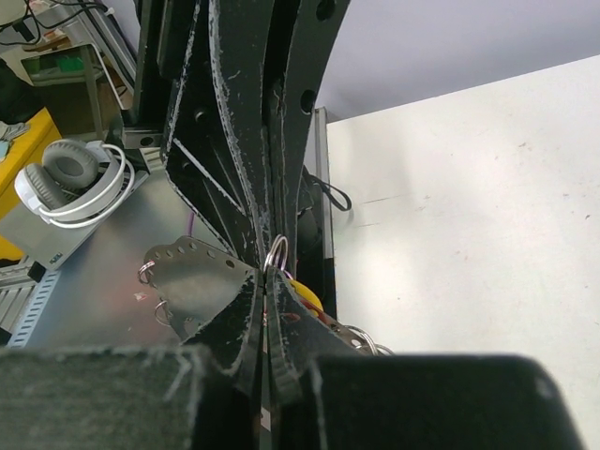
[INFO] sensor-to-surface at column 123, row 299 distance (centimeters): 56.4
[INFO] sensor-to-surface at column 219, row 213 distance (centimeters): 17.4
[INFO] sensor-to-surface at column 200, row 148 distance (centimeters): 16.9
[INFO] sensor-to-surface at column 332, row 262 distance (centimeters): 50.2
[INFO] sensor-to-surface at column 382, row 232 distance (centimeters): 51.1
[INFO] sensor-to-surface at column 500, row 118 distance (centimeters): 58.7
